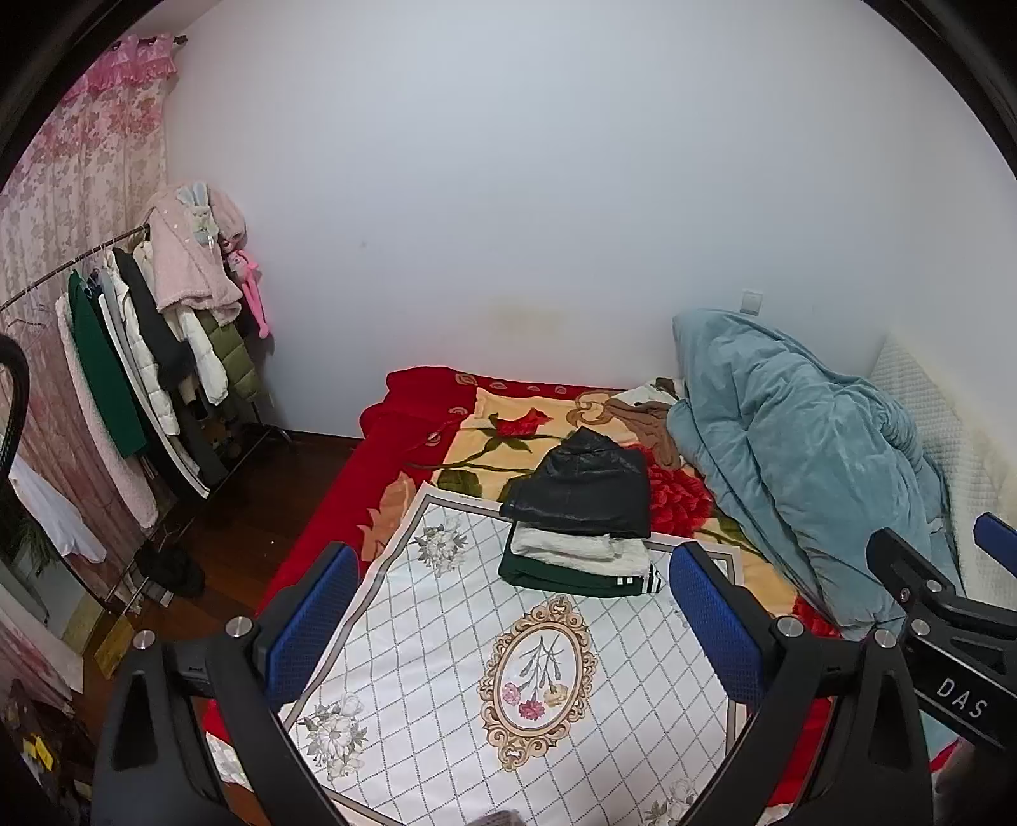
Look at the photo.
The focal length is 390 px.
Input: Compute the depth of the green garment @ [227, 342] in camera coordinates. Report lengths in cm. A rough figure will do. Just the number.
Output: 122
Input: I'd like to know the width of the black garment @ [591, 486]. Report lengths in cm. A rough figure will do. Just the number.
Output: 28
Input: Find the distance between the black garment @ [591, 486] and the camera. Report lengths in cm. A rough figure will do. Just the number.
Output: 82
